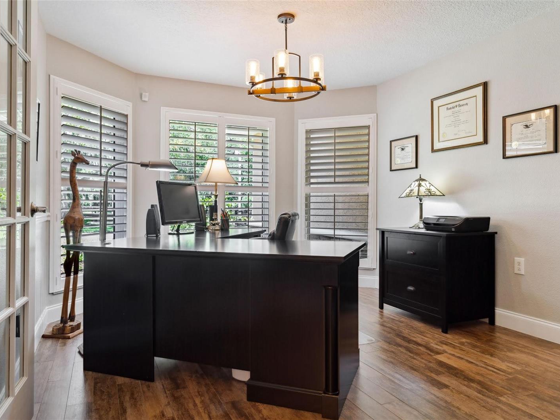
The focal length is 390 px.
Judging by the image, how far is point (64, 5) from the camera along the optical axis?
9.33 ft

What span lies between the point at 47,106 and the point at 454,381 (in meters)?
3.63

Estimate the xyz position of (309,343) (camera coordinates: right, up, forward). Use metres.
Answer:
(0.14, -0.65, 1.91)

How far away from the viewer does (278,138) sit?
4.98m

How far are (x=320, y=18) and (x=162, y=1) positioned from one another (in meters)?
1.17

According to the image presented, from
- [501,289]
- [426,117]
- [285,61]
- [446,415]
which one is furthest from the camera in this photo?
[426,117]

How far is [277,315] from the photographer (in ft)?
6.46

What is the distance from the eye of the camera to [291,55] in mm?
3787

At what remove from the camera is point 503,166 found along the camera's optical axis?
3.23 m

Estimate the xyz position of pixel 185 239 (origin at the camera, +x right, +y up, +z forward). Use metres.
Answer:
(-0.67, -0.21, 2.80)

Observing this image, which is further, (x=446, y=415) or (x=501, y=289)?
(x=501, y=289)

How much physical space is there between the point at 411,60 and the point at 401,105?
563 mm

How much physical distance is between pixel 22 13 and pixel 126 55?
235 cm

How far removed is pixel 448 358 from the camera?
8.33ft

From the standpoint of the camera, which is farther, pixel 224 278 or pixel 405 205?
pixel 405 205

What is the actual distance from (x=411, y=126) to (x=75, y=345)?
3.72 metres

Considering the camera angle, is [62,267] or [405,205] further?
[405,205]

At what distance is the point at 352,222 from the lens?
4793mm

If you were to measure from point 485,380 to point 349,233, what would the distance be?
2.69m

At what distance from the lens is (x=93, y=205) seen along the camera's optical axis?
3747 mm

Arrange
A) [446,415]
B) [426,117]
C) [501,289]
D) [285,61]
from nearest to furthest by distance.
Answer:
[446,415]
[285,61]
[501,289]
[426,117]

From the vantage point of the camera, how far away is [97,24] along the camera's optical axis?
313cm

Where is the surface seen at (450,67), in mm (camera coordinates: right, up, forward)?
(1628, 1362, 3742)
